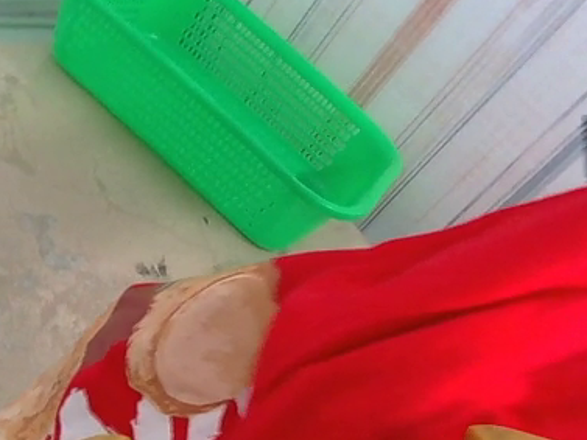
<question>Which of the point at 103,408 and the t-shirt @ 497,331 is at the front, depth-wise?</question>
<answer>the t-shirt @ 497,331</answer>
<question>Which of the point at 520,20 and the point at 0,322 is at the front, depth-wise?</question>
<answer>the point at 0,322</answer>
<question>Which of the point at 315,8 and the point at 217,131 is at the front, depth-wise?</question>
<answer>the point at 217,131</answer>
<question>Which of the point at 495,310 and the point at 452,61 is at the front, depth-wise?</question>
<answer>the point at 495,310</answer>
<question>If I drew a straight line from the t-shirt @ 497,331 to the point at 520,20, how long would it be, in mm?</question>
<answer>approximately 649 mm</answer>
<question>Kindly provide the distance between the point at 0,322 and the point at 217,131. I need it in mm.</question>
<answer>approximately 239 mm</answer>
